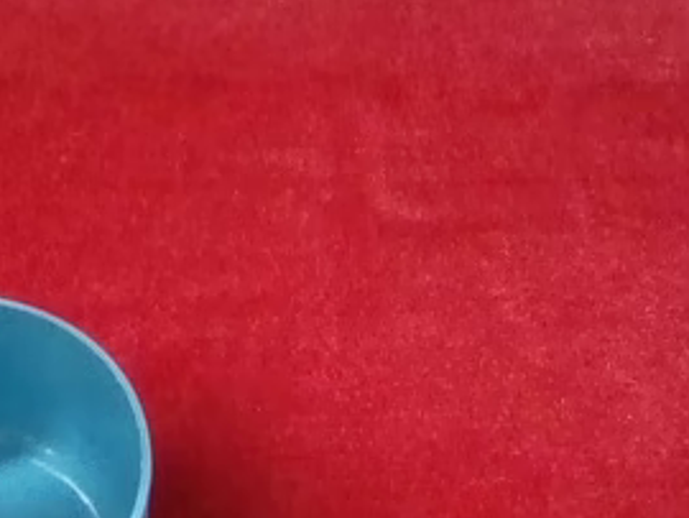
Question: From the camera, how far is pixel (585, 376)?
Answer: 0.472 meters.

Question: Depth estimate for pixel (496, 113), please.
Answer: 0.554 meters.

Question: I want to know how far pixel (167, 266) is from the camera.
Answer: 0.497 meters.

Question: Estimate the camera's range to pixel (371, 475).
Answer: 0.444 meters.

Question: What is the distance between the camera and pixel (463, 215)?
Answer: 0.518 meters.

